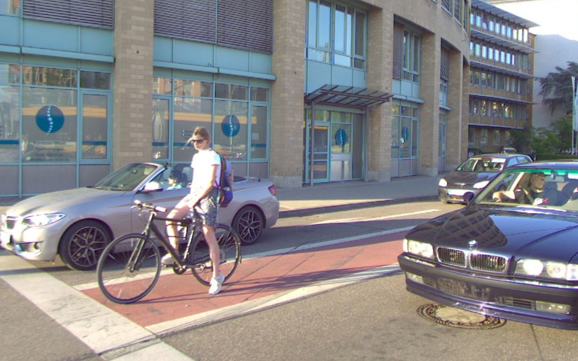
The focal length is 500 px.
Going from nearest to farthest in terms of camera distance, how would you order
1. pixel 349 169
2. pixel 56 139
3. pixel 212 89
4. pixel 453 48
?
pixel 56 139, pixel 212 89, pixel 349 169, pixel 453 48

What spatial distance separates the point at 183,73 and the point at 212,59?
111cm

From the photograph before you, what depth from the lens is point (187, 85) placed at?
17.4 m

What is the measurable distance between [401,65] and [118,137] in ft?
46.4

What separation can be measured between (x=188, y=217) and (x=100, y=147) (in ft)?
29.7

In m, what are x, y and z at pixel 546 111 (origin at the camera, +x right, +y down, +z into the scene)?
(33.28, -8.64, 66.07)

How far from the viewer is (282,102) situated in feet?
53.8

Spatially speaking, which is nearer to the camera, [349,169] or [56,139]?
[56,139]

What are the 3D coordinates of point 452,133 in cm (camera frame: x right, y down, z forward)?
(954, -264, 2961)

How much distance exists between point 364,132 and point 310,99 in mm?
3929

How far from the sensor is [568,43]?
212 feet

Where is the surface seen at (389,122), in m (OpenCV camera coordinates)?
(4.12, -2.31, 20.64)

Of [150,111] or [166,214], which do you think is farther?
[150,111]

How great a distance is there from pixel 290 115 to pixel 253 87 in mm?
2311

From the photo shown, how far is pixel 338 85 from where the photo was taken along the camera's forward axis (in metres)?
19.3

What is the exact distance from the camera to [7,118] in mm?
12071

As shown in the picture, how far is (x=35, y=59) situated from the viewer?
40.2 feet

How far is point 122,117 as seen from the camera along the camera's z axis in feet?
42.2

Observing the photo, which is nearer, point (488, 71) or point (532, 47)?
point (488, 71)

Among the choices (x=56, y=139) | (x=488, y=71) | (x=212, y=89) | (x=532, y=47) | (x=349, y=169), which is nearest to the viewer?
(x=56, y=139)

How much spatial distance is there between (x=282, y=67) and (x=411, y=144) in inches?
402

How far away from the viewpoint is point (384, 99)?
19438 millimetres

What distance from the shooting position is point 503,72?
58.0m
